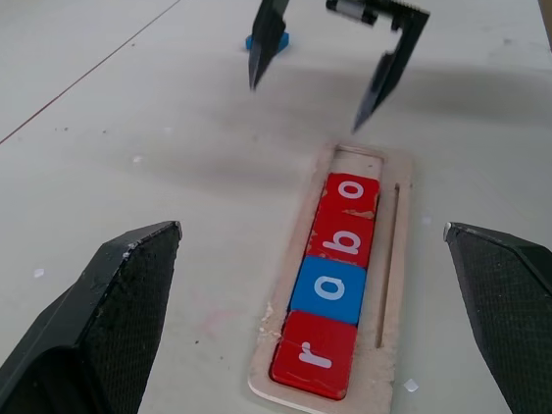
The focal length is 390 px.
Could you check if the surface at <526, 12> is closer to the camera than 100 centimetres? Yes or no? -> yes
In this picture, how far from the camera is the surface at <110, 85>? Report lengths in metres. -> approx. 0.301 metres
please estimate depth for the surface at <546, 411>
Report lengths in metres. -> approx. 0.063 metres
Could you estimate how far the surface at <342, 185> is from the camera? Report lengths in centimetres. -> approx. 22.0 centimetres
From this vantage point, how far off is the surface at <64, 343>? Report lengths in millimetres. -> approx. 55 millimetres
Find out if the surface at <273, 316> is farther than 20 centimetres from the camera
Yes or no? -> no
